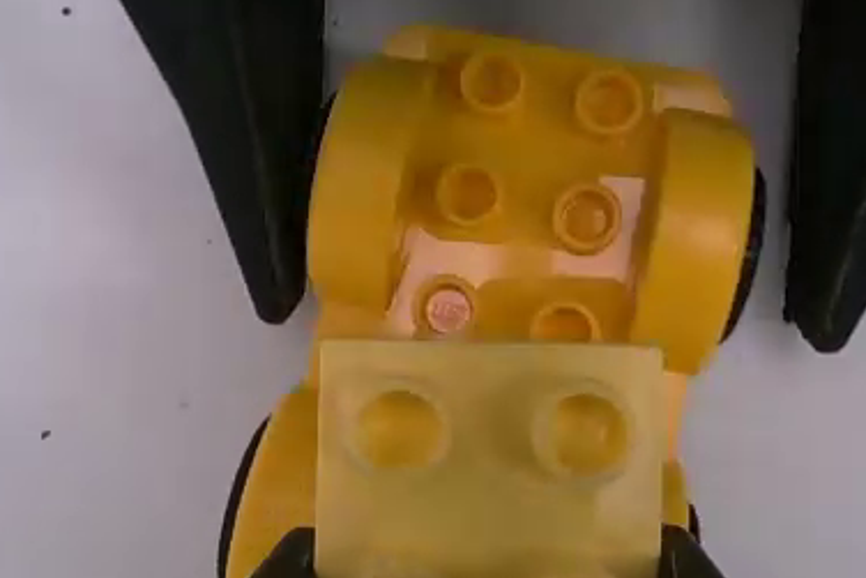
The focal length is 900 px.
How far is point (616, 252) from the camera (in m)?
0.115
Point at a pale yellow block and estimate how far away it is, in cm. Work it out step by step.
Location: (489, 470)
Endpoints: (315, 561), (654, 568)
Apparent size = sqrt((654 - 315)**2 + (568 - 561)**2) = 339 px
Physical size ~ 3.1 cm
Distance = focal length * physical size / apparent size = 900 * 3.1 / 339 = 8.2 cm
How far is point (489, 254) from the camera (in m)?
0.116
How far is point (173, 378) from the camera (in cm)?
14.5
